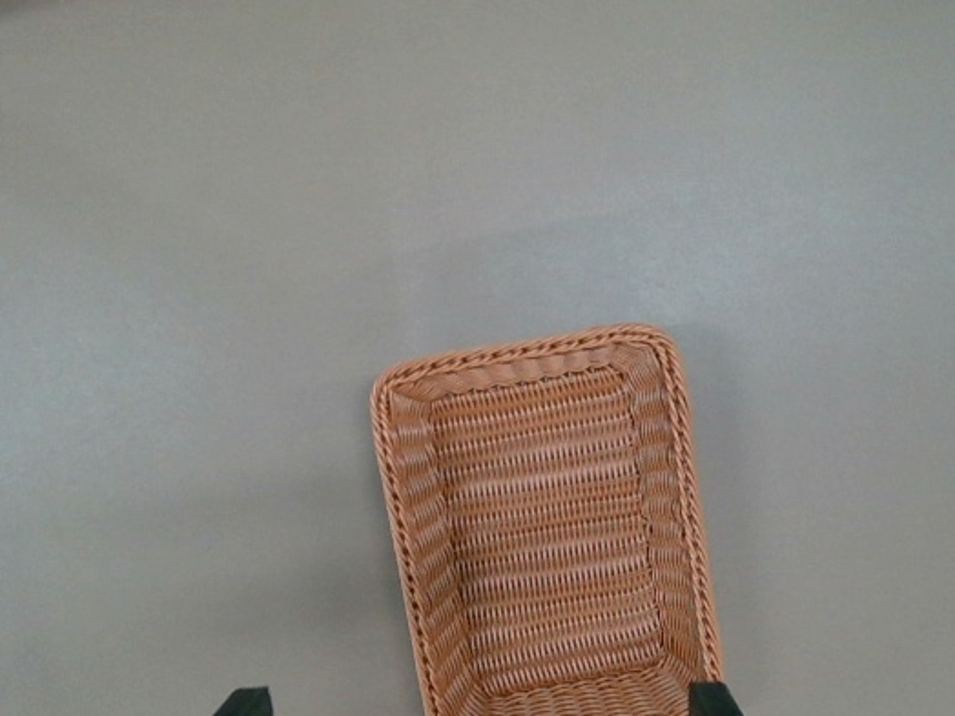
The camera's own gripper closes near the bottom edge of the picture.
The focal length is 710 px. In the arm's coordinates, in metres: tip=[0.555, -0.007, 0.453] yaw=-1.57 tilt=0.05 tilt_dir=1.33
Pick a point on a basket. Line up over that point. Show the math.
Basket: pixel (538, 463)
Going straight down, the gripper lands at: (538, 456)
Offset right in the picture ≈ 0.000 m
Offset up in the picture ≈ -0.007 m
Picture right, in the arm's axes = (cos(yaw), sin(yaw)) = (cos(-1.57), sin(-1.57)) = (0.001, -1.000)
Picture up, in the arm's axes = (-sin(yaw), cos(yaw)) = (1.000, 0.001)
Move = offset right × picture right + offset up × picture up = 0.000 × (0.001, -1.000) + (-0.007) × (1.000, 0.001) = (-0.007, 0.000) m
Goal = tip + move = (0.555, -0.007) + (-0.007, 0.000) = (0.548, -0.007) m
Distance to move = √((-0.007)² + 0.000²) = 0.007 m
Lined up before moving (within 0.02 m)? 0.007 < 0.02, so yes
